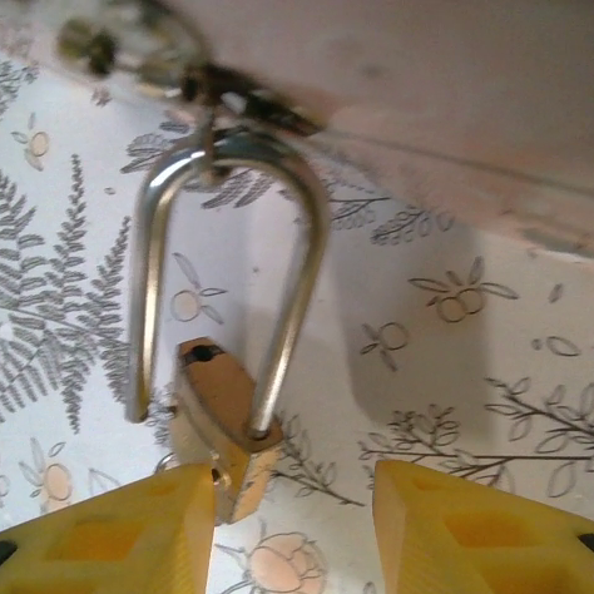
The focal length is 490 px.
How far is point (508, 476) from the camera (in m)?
0.091
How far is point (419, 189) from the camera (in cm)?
9.9
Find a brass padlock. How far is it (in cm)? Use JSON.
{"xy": [224, 426], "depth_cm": 9.9}
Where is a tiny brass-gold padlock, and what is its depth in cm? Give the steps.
Location: (213, 385)
Edges: (177, 357), (262, 497)
Span in the image = sqrt((262 - 177)**2 + (497 - 357)**2) = 164 px
Actual span ~ 3.6 cm
Distance from the camera = focal length * actual span / span in the image = 490 * 3.6 / 164 = 10.8 cm
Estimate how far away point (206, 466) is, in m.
0.087
